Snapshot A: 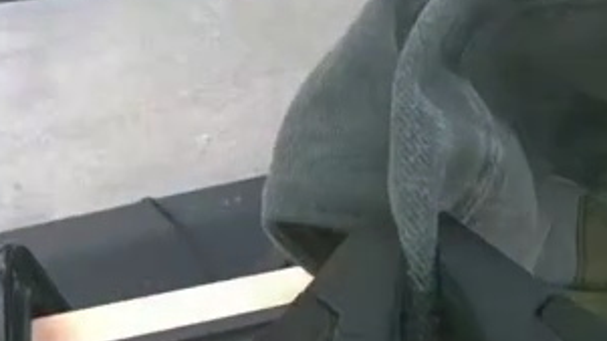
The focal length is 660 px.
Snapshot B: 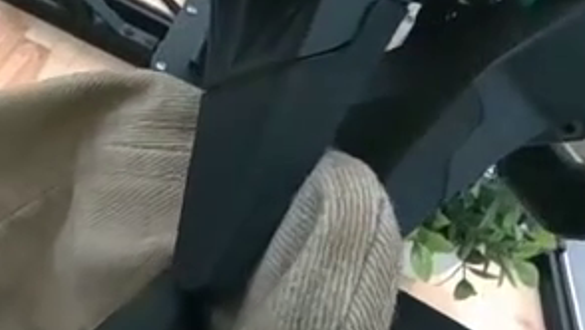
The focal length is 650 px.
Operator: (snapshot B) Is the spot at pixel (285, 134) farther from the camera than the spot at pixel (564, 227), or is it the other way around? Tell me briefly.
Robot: Looks like the spot at pixel (564, 227).
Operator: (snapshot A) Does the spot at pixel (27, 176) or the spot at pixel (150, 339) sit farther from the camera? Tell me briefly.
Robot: Farther: the spot at pixel (27, 176)
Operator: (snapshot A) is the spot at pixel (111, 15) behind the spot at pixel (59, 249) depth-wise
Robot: yes
